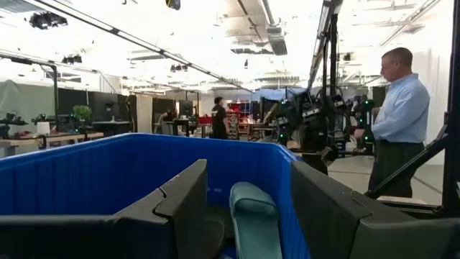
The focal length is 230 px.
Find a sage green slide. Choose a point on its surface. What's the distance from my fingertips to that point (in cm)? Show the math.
Where the fingertips would meet: pixel (253, 172), depth ≈ 11.0 cm
Sage green slide: pixel (253, 206), depth ≈ 48.8 cm
Ahead = object depth - fingertip depth = 48.8 - 11.0 = 37.8 cm
Right of the fingertips ≈ 3.5 cm
Down from the fingertips ≈ 13.7 cm
Straight-line distance = √(ahead² + right² + down²) = √(37.8² + 3.5² + 13.7²) = 40.4 cm
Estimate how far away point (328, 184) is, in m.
0.080
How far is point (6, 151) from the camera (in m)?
2.777
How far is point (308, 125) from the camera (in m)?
0.648
